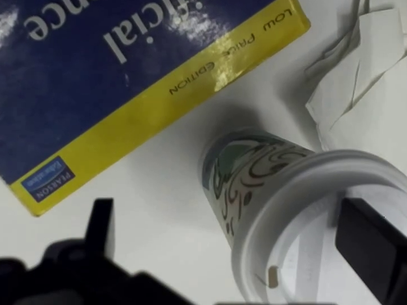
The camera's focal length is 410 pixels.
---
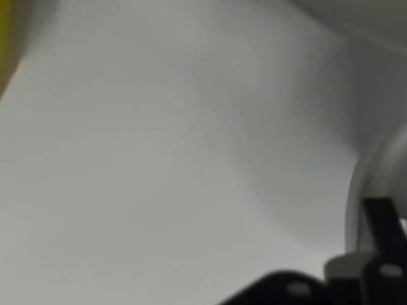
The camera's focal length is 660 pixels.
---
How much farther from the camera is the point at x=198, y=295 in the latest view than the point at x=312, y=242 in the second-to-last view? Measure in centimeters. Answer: 8.6
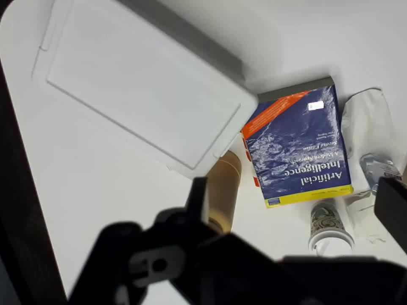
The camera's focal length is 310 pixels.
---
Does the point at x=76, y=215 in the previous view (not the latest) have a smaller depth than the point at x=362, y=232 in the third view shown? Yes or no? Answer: yes
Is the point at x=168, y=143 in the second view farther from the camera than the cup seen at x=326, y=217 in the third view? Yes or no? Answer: no
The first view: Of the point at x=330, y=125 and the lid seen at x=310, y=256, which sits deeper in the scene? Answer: point at x=330, y=125
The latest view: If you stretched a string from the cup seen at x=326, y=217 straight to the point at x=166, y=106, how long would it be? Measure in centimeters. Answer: 40.3
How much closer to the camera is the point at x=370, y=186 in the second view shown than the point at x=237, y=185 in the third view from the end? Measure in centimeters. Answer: 5.2
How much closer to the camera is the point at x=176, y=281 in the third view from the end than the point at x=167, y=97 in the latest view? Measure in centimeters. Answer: 20.0
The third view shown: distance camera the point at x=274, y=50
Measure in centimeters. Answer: 55.0
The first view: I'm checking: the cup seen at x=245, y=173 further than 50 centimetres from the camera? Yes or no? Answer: no
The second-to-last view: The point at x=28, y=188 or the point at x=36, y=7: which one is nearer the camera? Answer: point at x=36, y=7
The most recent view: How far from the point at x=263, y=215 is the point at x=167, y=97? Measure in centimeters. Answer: 38.9
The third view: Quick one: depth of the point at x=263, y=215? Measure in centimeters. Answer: 74.4
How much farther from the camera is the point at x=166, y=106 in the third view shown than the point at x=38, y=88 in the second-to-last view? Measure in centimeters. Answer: 30.4
